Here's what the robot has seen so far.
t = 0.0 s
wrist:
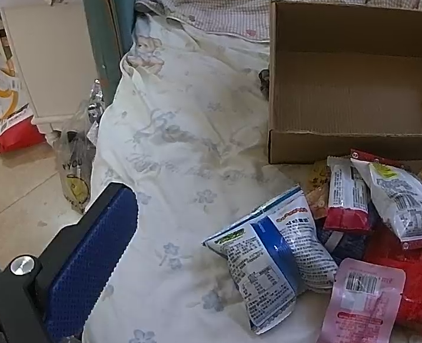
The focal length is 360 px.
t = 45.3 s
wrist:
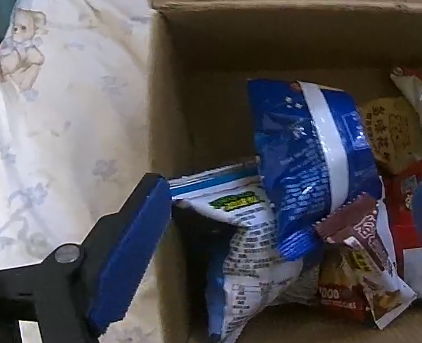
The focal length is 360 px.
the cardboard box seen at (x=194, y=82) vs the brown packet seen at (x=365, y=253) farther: cardboard box
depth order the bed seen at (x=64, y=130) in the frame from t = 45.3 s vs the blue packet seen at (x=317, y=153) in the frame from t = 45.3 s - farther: bed
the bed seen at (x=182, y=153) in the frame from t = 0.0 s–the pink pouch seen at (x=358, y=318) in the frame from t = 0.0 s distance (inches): 11.4
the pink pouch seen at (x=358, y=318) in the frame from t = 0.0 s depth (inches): 10.6
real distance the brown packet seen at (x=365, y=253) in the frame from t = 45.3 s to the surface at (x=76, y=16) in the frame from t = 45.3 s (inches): 16.5
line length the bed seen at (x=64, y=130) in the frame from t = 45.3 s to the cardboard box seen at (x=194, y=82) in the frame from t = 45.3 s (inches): 6.1
